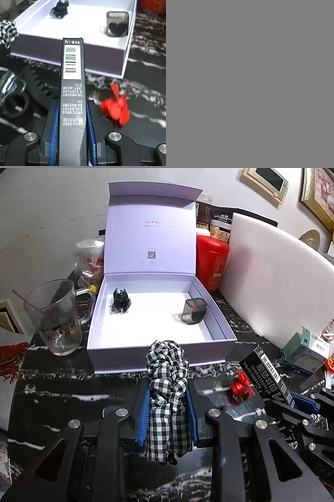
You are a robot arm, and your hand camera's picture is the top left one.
the scrunchie at (1, 32) z-depth: 17 cm
nearest to cam (the black comb at (38, 89)|the barcode at (72, 62)): the barcode
